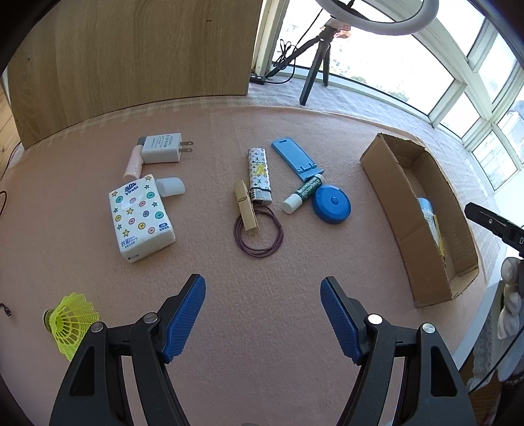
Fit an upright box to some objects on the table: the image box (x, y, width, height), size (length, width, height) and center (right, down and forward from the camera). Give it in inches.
- white tissue pack: [109, 174, 67, 88], [2.9, 2.1, 1.1], [-4.6, 0.2, 6.7] in
- green glue stick: [283, 174, 41, 40], [2.7, 0.6, 0.6], [1.9, -0.9, 9.1] in

